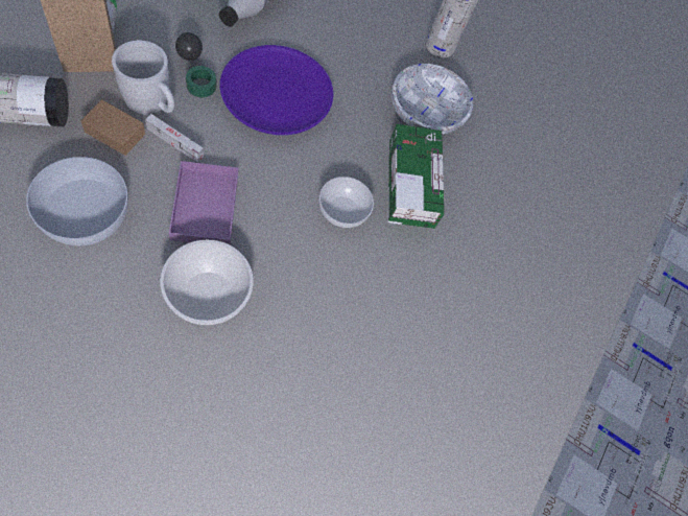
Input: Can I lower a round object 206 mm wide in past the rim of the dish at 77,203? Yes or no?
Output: No.
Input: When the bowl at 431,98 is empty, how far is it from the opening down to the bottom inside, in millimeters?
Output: 34 mm.
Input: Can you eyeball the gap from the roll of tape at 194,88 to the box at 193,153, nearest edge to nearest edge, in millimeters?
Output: 83 mm.
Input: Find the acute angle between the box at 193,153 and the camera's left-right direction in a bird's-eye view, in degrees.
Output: 32 deg.
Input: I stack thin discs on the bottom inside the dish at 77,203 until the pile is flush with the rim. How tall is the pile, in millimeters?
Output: 38 mm.
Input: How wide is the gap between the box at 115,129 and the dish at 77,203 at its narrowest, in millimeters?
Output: 45 mm.
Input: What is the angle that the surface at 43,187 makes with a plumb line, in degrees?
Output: 17 deg.
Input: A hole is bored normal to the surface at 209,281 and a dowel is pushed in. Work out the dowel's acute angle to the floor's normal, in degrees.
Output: 0 deg.
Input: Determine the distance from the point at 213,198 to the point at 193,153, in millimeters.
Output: 75 mm.
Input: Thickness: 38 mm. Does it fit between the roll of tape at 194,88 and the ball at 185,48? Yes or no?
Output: No.
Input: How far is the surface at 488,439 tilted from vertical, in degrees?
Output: 90 deg.
